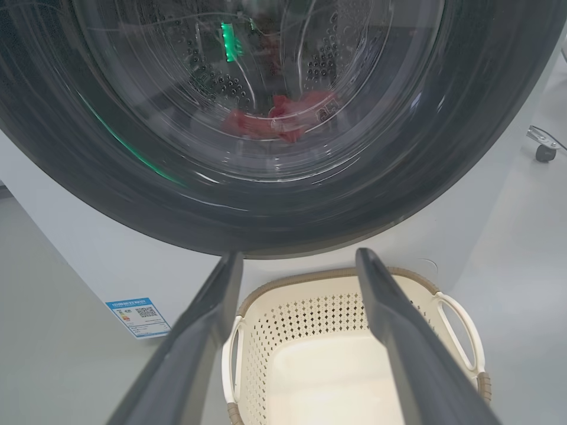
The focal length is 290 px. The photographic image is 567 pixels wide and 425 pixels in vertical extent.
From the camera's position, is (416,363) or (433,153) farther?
(433,153)

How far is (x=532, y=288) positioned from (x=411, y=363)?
2.122 feet

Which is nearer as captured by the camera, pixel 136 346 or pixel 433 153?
pixel 433 153

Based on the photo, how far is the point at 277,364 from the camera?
1.468 ft

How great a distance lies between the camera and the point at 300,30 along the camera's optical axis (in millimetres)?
290

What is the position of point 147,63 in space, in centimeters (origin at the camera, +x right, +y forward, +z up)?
(-12.9, 27.3, 14.1)

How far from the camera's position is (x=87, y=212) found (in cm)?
31.5

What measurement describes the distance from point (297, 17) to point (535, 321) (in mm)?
594

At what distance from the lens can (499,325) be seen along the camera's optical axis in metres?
0.471

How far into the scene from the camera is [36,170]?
277mm

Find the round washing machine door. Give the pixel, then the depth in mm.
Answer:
(34, 147), 223 mm

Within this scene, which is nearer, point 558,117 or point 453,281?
point 453,281

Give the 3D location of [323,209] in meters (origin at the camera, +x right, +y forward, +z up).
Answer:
(0.043, 0.308, 0.002)

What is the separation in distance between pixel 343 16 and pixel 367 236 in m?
0.232

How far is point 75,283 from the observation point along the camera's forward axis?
2.044ft

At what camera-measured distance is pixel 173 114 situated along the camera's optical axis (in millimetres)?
298

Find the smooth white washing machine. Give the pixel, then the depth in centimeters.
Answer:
(93, 265), 36.6 centimeters

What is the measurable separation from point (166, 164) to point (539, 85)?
376 mm

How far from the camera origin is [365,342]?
0.462 meters
